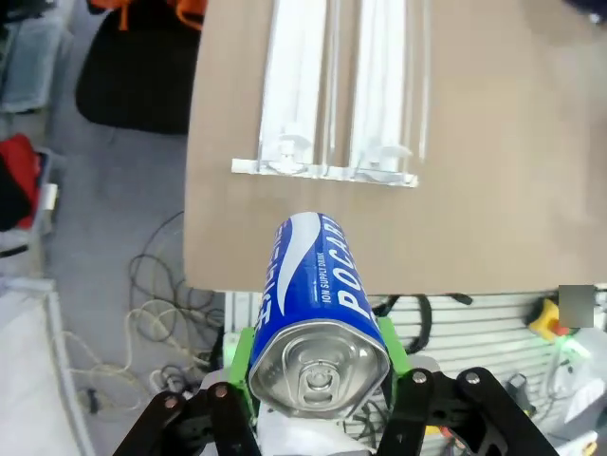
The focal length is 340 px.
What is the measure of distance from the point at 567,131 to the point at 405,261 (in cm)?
41.6

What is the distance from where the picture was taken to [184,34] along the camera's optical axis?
2.622 feet

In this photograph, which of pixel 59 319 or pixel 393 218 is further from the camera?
pixel 59 319

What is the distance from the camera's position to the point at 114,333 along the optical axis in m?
1.323

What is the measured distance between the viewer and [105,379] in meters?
1.342

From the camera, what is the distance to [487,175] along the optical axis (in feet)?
1.567

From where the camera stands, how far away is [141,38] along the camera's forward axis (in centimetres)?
77.8

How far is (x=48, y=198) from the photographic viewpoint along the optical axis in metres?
1.071

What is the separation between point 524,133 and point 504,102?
6.4 cm

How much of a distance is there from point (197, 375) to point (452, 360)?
44.52 inches

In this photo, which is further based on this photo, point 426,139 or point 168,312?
point 168,312

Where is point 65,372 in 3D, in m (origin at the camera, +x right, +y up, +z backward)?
(-1.187, -0.614, -1.286)

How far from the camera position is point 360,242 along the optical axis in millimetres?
467

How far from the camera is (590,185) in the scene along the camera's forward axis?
0.518 metres

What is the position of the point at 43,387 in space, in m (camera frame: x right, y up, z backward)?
(-1.237, -0.652, -1.144)

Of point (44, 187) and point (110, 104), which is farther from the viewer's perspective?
point (44, 187)

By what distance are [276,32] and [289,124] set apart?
13.2cm
